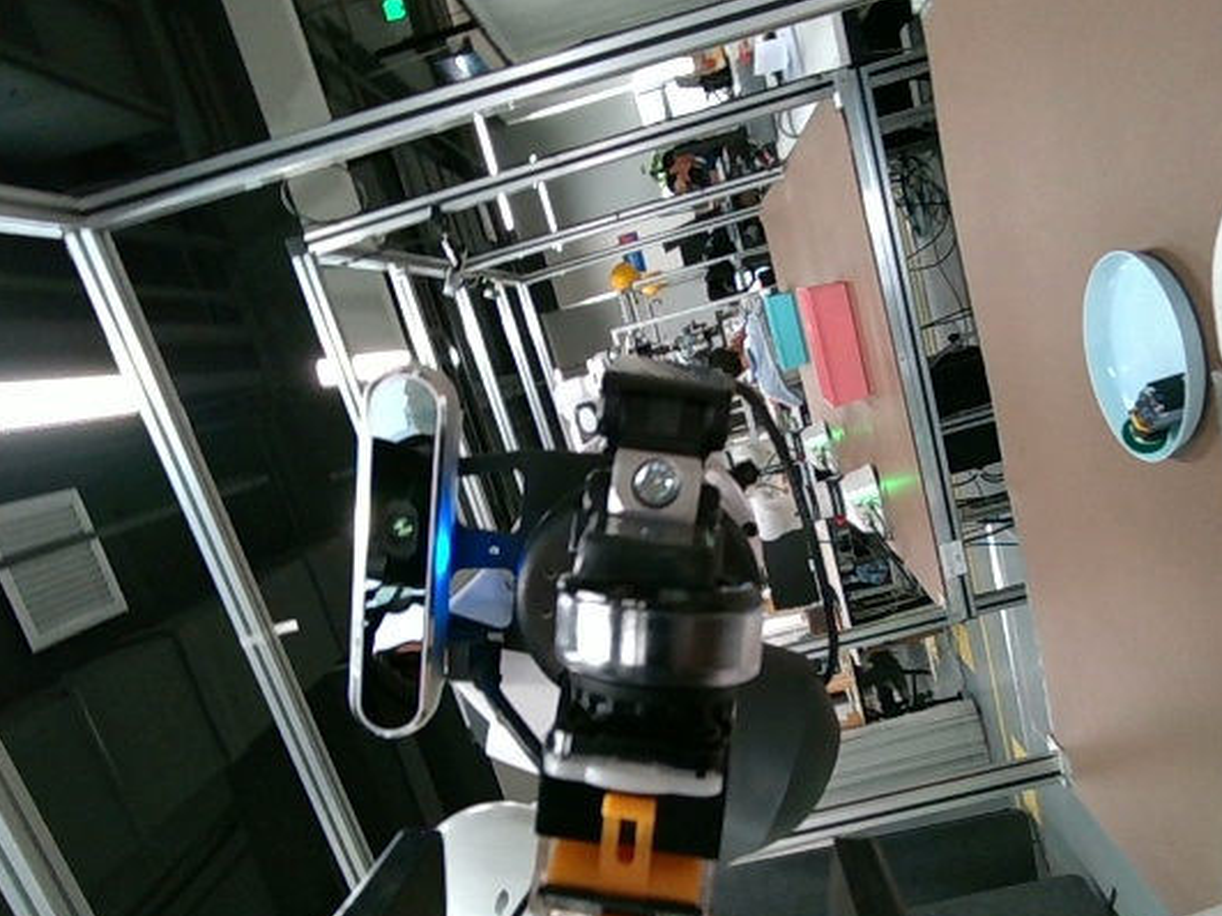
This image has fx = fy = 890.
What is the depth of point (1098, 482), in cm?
96.2
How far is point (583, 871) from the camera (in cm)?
26.6
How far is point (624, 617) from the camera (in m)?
0.262
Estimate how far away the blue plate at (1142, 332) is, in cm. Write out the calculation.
Actual size ≈ 18.0 cm
Opposite edges: (1144, 254), (1144, 459)
Size in the image = 459 − 254 = 205 px
Depth = focal length × actual size / size in the image = 890 × 18.0 / 205 = 78.1 cm
